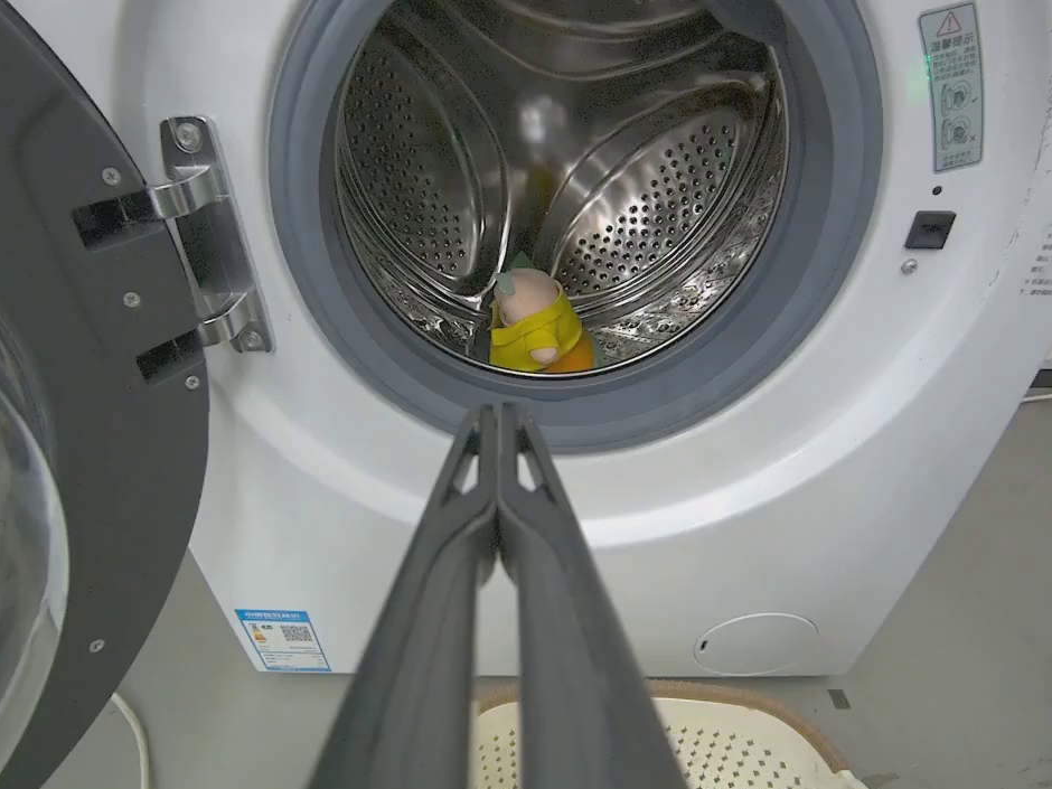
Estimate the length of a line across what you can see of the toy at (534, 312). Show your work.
Physical span ≈ 8.4 cm
Edges: (492, 310), (576, 314)
Span in the image = √((576 − 492)² + (314 − 310)²) = 84 px
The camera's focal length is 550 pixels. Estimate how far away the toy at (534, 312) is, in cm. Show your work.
Distance from the camera = focal length × physical span / span in the image = 550 × 8.4 / 84 = 55.0 cm
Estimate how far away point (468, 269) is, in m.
0.73
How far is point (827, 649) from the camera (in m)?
0.52
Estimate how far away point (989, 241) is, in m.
0.30
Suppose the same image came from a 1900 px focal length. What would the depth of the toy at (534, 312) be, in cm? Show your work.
Distance from the camera = focal length × physical span / span in the image = 1900 × 8.4 / 84 = 190.0 cm
